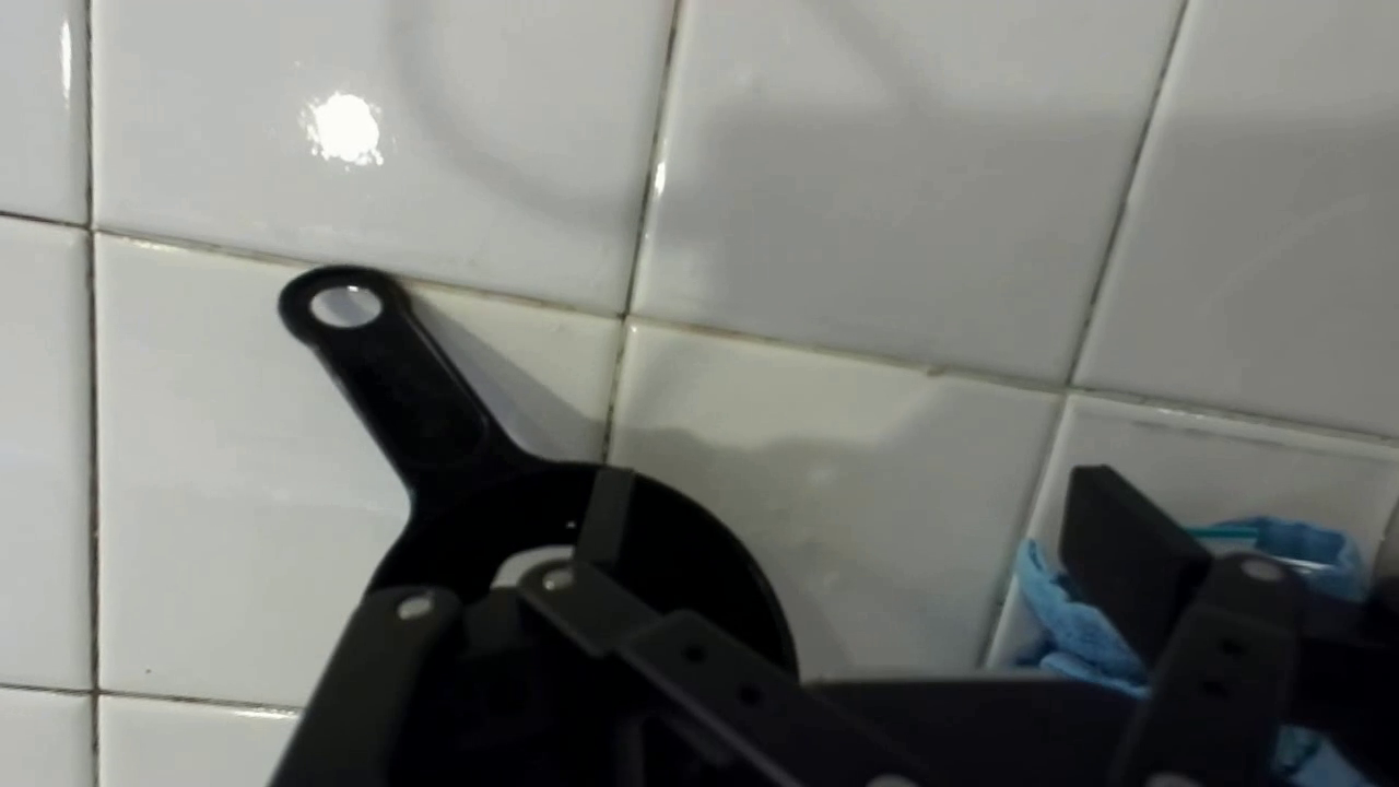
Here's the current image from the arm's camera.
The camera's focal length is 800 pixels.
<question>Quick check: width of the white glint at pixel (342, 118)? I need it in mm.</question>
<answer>Close to 14 millimeters.</answer>
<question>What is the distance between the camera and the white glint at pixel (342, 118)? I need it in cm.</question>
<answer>Somewhere near 16.4 centimeters.</answer>
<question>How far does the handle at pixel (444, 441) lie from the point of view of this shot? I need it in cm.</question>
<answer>16.8 centimeters or so.</answer>
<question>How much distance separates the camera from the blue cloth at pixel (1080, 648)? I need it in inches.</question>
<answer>Depth: 7.4 inches.</answer>
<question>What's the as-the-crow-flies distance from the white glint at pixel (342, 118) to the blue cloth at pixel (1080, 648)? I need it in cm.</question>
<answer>The distance is about 20.0 centimeters.</answer>
